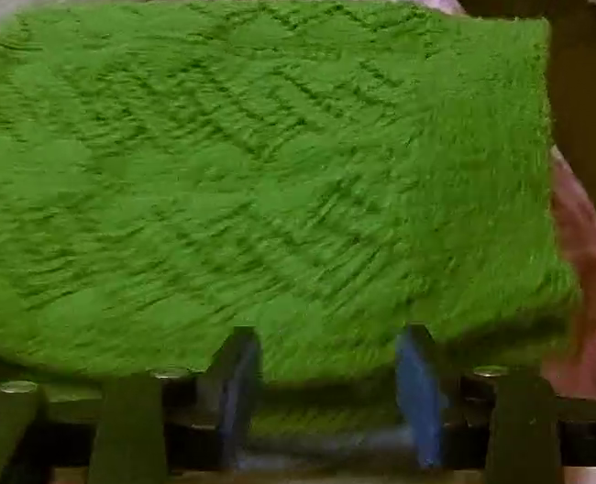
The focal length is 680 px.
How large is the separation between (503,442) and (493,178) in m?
0.15

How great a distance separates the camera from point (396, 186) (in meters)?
0.22

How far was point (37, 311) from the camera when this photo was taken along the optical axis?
23.3cm

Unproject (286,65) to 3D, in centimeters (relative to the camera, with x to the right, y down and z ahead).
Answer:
(-0.5, -7.3, 27.8)

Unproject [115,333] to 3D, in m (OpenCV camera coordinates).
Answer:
(-0.061, 0.031, 0.224)

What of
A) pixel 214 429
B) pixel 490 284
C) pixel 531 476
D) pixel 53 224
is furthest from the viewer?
pixel 53 224

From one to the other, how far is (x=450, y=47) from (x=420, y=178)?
0.07m

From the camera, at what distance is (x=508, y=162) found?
0.22m

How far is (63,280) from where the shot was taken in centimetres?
23.9

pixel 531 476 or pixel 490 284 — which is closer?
pixel 531 476

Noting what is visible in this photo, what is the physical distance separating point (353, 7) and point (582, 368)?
19.2 centimetres

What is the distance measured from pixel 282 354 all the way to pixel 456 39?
0.15 metres

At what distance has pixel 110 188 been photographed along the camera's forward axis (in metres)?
0.26

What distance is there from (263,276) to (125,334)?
0.167 ft

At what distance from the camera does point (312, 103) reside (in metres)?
0.26

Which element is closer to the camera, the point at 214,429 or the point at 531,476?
the point at 531,476

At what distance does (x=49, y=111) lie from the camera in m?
0.30

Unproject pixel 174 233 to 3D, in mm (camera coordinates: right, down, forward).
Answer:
(-44, -3, 244)

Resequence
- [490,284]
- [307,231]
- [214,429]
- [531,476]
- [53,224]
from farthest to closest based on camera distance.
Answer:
1. [53,224]
2. [307,231]
3. [490,284]
4. [214,429]
5. [531,476]

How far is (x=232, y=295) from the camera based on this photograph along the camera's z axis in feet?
0.72

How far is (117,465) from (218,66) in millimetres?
233

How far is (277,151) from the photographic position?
25.1cm

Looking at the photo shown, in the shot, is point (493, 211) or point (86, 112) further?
point (86, 112)
